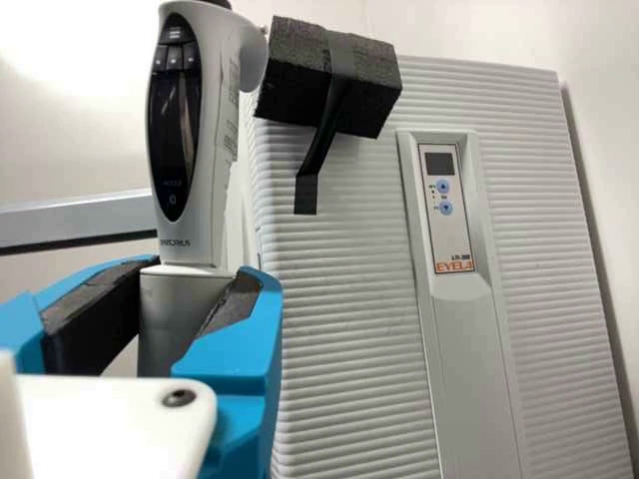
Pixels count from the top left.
how far away is the spot at (361,300) from the camera in this shot
Tell me briefly.
Approximately 36.0 cm.
how far away is the spot at (63,154) from the camera in this shot
Tell me briefly.
Approximately 109.8 cm.
how far away is the spot at (345,373) from the camera in this shot
Tell me briefly.
Approximately 34.4 cm.
how far away is the spot at (419,77) from the camera in this shot
Tell me briefly.
Approximately 43.2 cm.
how far away is the spot at (292,85) from the camera in this shot
Tell me briefly.
Approximately 32.1 cm.
how far away is the spot at (416,69) from the camera in this shot
Tell me briefly.
Approximately 43.3 cm.
Distance of the spot at (507,407) from the lens? Answer in a sentence.
It's about 37.4 cm away.
